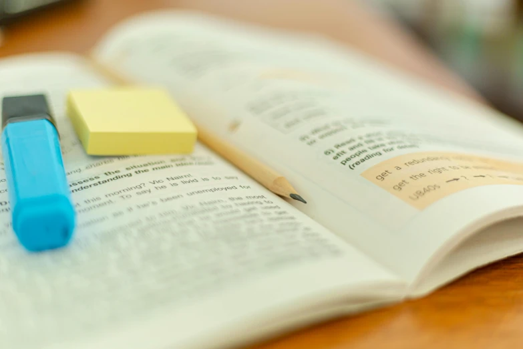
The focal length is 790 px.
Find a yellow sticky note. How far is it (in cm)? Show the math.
Pixel: (130, 122)
Endpoints: (67, 111), (196, 132)
Size in the image = √((196 - 67)² + (132 - 111)²) = 131 px
Physical size ≈ 5.3 cm
Depth = focal length · physical size / size in the image = 790 · 5.3 / 131 = 32.0 cm
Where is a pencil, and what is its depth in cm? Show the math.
Pixel: (224, 147)
Endpoints: (87, 59), (306, 201)
Size in the image = √((306 - 87)² + (201 - 59)²) = 261 px
Physical size ≈ 10.5 cm
Depth = focal length · physical size / size in the image = 790 · 10.5 / 261 = 31.8 cm
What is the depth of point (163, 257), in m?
0.256
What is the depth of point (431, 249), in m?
0.262
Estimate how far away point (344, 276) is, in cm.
25.0
